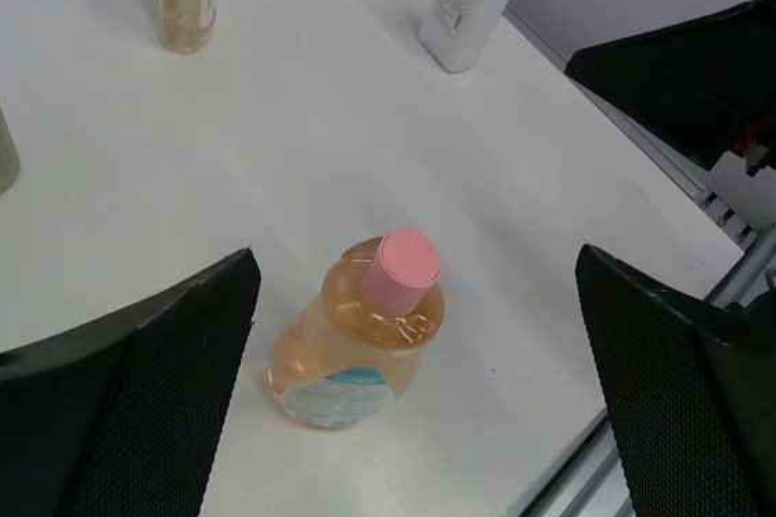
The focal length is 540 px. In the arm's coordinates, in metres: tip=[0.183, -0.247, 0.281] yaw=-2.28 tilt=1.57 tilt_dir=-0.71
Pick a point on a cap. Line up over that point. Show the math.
Cap: pixel (404, 268)
Spot straight below the gripper: (284, 477)
Gap right in the picture ~ 0.020 m
Gap up in the picture ~ 0.045 m
Picture right, in the arm's axes = (cos(yaw), sin(yaw)) = (cos(-2.28), sin(-2.28)) = (-0.651, -0.759)
Picture up, in the arm's axes = (-sin(yaw), cos(yaw)) = (0.759, -0.651)
Move = gap right * picture right + gap up * picture up = 0.020 * (-0.651, -0.759) + 0.045 * (0.759, -0.651) = (0.021, -0.044) m
New position = tip + move = (0.183, -0.247) + (0.021, -0.044) = (0.204, -0.291) m
Distance to move = sqrt(0.021**2 + (-0.044)**2) = 0.049 m
Lined up before moving (within 0.02 m)? 0.049 >= 0.02, so no
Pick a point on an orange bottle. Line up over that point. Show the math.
Orange bottle: pixel (345, 358)
Spot straight below the gripper: (284, 477)
Gap right in the picture ~ 0.009 m
Gap up in the picture ~ 0.028 m
Picture right, in the arm's axes = (cos(yaw), sin(yaw)) = (cos(-2.28), sin(-2.28)) = (-0.651, -0.759)
Picture up, in the arm's axes = (-sin(yaw), cos(yaw)) = (0.759, -0.651)
Move = gap right * picture right + gap up * picture up = 0.009 * (-0.651, -0.759) + 0.028 * (0.759, -0.651) = (0.015, -0.025) m
New position = tip + move = (0.183, -0.247) + (0.015, -0.025) = (0.198, -0.272) m
Distance to move = sqrt(0.015**2 + (-0.025)**2) = 0.029 m
Lined up before moving (within 0.02 m)? 0.029 >= 0.02, so no
